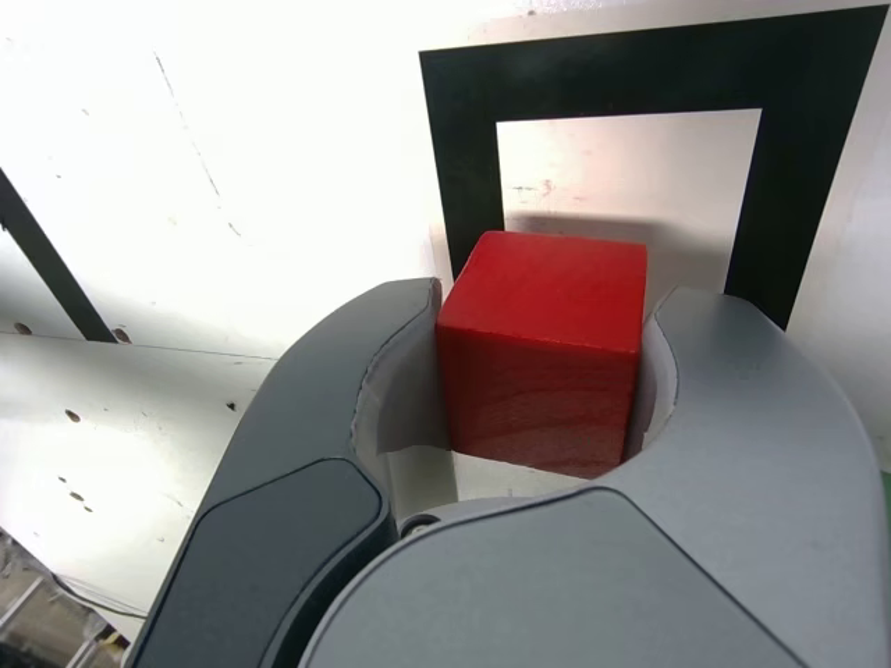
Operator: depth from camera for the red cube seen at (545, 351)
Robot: approximately 10.2 cm
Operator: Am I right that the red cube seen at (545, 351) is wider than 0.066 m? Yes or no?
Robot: no
